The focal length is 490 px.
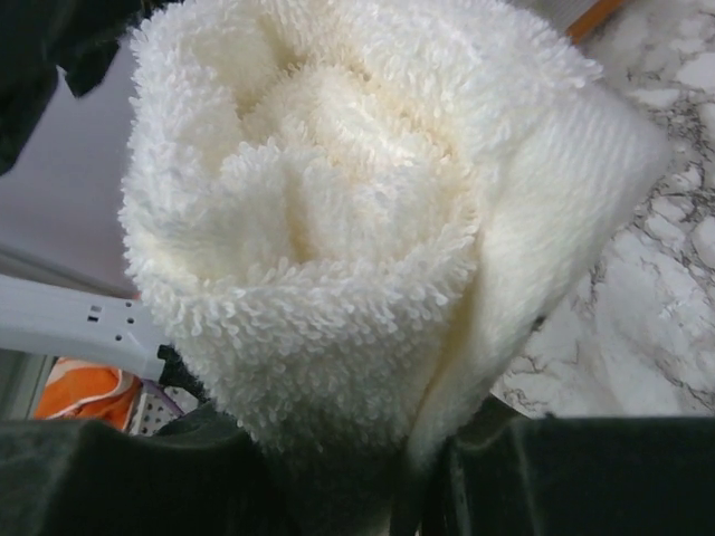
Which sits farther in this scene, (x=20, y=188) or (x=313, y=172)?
(x=20, y=188)

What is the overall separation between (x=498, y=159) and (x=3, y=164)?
28.2 centimetres

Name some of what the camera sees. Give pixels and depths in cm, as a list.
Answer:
- rolled cream-white towel (355, 223): 6.7 cm

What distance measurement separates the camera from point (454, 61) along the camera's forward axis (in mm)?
66

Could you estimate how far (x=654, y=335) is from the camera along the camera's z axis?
30.1cm

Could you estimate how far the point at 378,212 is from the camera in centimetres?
6.7

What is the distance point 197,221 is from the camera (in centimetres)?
6.2

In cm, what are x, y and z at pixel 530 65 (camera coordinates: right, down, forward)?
(2.3, -2.7, 6.2)

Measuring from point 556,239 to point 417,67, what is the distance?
3.1cm

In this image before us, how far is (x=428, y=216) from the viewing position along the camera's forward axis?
0.067 meters

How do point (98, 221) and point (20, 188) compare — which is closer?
point (20, 188)

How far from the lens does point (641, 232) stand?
33.6 cm

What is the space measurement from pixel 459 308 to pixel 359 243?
1.7cm

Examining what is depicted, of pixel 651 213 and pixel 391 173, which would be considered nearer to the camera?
pixel 391 173

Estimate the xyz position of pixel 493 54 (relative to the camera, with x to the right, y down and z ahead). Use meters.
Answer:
(0.018, -0.029, 0.064)

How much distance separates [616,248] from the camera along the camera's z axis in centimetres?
34.5

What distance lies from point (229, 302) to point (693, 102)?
0.415 m

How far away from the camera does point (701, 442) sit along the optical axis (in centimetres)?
3.1
